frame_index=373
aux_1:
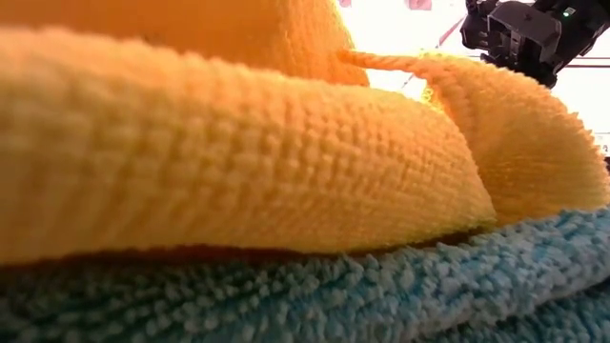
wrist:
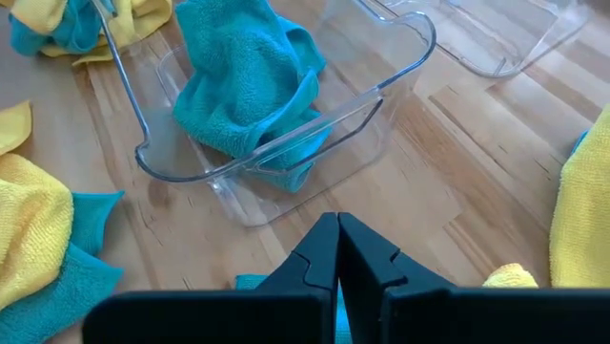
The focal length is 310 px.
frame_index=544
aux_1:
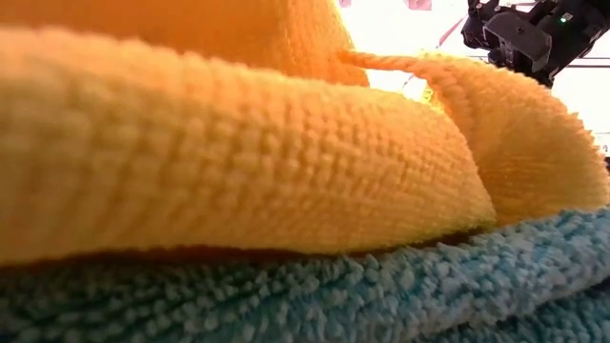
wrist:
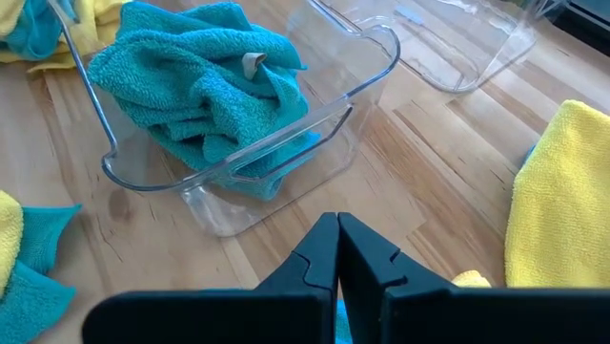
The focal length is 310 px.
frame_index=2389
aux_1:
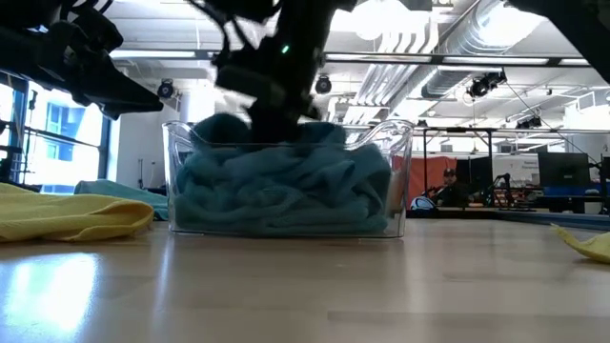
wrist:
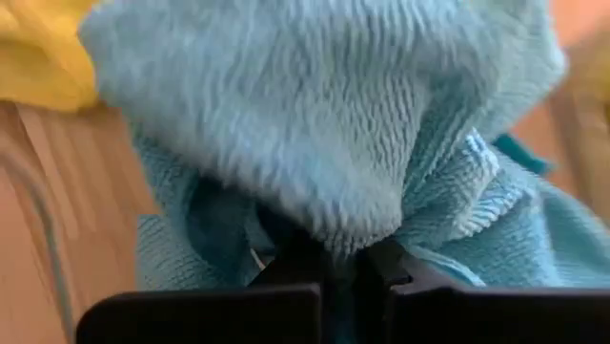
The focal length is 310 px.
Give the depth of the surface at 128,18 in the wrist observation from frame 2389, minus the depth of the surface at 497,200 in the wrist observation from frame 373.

-15.8cm

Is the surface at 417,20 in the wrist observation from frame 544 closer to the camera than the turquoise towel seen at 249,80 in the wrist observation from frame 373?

No

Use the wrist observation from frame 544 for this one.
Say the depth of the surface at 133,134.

About 28.1cm

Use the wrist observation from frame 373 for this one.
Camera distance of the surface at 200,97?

About 26.0cm

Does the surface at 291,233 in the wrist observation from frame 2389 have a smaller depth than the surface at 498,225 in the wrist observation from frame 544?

Yes

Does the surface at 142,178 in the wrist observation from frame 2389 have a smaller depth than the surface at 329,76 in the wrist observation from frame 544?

Yes

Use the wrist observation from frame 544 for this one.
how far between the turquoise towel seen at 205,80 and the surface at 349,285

About 18.2cm

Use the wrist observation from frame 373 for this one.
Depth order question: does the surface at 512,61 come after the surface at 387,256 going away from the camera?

Yes

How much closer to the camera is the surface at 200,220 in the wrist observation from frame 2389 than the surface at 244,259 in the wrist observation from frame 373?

13.3cm

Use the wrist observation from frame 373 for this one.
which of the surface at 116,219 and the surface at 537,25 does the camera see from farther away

The surface at 537,25

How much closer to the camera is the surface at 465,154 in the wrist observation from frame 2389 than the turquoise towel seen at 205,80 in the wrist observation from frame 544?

12.4cm

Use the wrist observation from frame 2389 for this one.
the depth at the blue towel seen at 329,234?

About 7.5cm

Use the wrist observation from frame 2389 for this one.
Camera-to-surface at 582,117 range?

About 20.1cm

